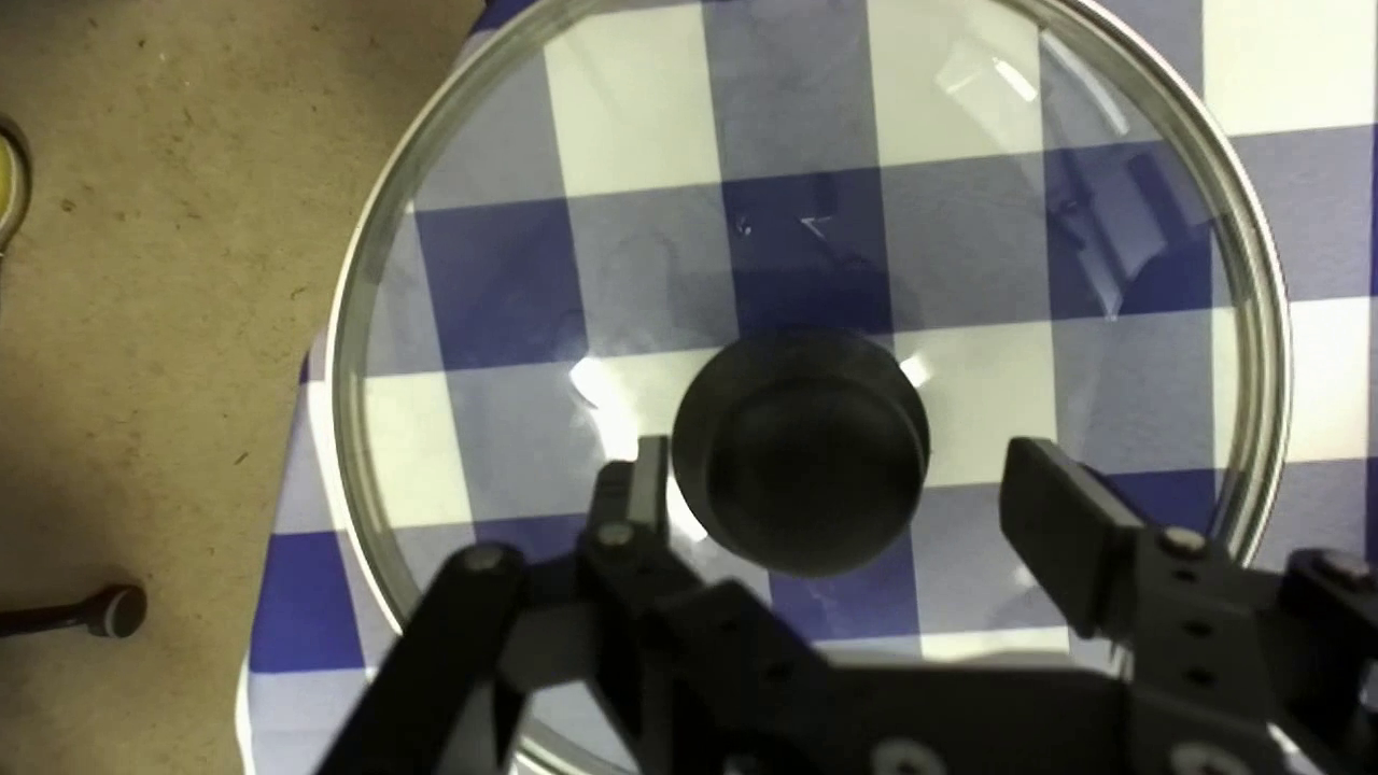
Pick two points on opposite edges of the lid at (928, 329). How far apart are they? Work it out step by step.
Real span ≈ 24.3 cm
Edge pixels: (332, 329), (1285, 329)
Span in the image = 1285 - 332 = 953 px
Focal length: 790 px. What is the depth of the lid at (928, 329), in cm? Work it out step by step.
Depth = focal length * real span / span in the image = 790 * 24.3 / 953 = 20.1 cm
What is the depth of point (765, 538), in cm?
17.4
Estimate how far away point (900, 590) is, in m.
0.22
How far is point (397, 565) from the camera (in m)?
0.22
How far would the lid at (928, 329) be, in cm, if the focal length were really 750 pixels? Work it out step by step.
Depth = focal length * real span / span in the image = 750 * 24.3 / 953 = 19.1 cm
